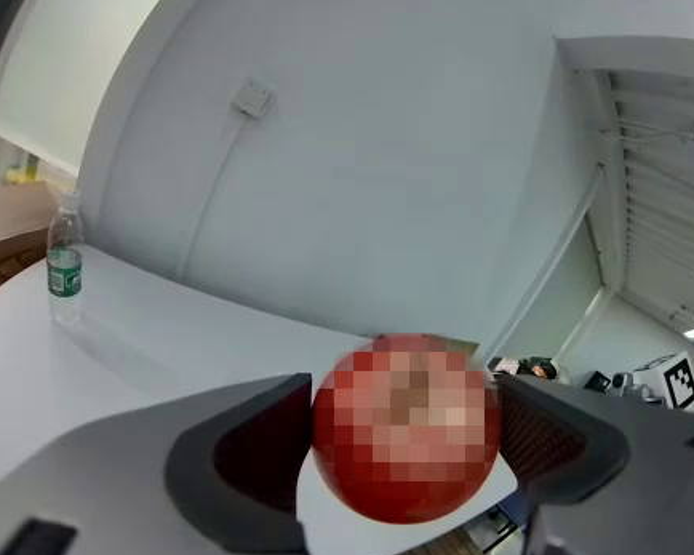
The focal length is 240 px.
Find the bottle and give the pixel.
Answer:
[64,267]

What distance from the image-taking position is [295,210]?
0.690 m

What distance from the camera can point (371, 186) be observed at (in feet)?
2.378

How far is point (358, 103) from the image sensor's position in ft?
1.936

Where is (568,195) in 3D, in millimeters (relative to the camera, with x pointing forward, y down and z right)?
(1128, -554, 1453)

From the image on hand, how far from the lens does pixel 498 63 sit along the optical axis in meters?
0.602

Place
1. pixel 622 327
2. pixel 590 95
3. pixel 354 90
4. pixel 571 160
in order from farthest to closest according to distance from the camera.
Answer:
pixel 622 327
pixel 571 160
pixel 590 95
pixel 354 90

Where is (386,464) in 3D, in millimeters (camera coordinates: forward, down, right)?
(66, 59, 9)

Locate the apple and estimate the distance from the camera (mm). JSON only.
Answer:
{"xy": [406, 431], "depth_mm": 69}

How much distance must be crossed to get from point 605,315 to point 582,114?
5.021 metres

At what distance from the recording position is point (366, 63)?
0.536 m

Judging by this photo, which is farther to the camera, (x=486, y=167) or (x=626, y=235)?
(x=626, y=235)

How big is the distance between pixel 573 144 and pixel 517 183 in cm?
63.3

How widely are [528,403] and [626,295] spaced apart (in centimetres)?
645.2

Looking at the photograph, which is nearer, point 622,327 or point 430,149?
point 430,149

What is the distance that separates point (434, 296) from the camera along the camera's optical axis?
1064 mm

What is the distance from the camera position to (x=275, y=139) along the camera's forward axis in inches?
22.99

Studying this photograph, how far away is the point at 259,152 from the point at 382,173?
0.363m

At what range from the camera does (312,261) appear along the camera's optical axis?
30.83 inches
